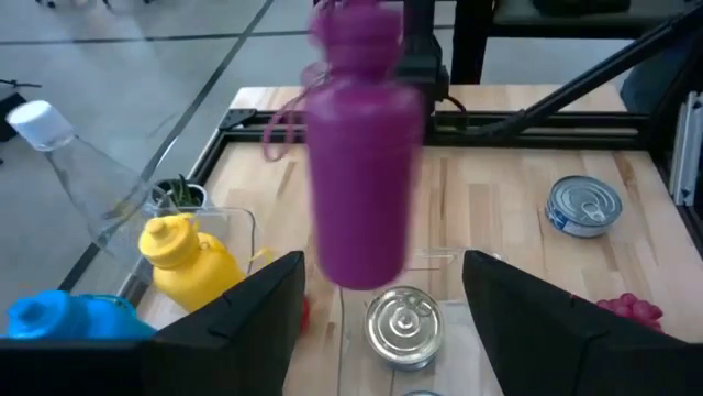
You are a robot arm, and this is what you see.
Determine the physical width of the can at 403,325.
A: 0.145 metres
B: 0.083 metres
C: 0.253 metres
B
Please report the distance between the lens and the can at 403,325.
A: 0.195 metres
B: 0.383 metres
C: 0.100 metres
B
